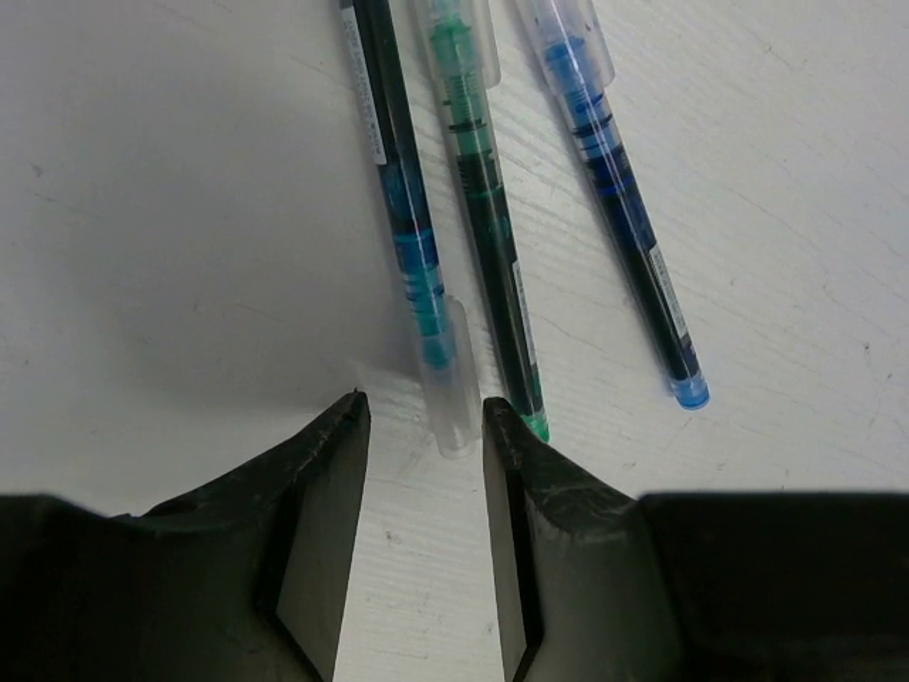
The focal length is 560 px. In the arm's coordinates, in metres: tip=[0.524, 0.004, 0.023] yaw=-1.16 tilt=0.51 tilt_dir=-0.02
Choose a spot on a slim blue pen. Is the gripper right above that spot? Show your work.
Slim blue pen: at (563, 27)
Where the gripper would land: (419, 397)
Gap right in the image ≈ 0.032 m
Gap up in the image ≈ 0.090 m
Image right, in the arm's axes = (cos(yaw), sin(yaw)) = (cos(-1.16), sin(-1.16)) = (0.399, -0.917)
Image up, in the arm's axes = (-sin(yaw), cos(yaw)) = (0.917, 0.399)
Move = gap right × image right + gap up × image up = 0.032 × (0.399, -0.917) + 0.090 × (0.917, 0.399) = (0.095, 0.007) m
Goal = tip + move = (0.524, 0.004) + (0.095, 0.007) = (0.619, 0.011) m
Distance to move = √(0.095² + 0.007²) = 0.095 m
Lined up (within 0.02 m)? 0.095 ≥ 0.02, so no
